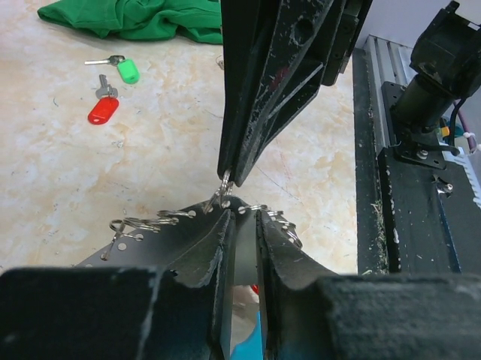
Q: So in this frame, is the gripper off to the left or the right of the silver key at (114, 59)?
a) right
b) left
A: a
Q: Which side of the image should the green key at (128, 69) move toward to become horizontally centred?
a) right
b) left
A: a
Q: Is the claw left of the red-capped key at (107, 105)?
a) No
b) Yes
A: a
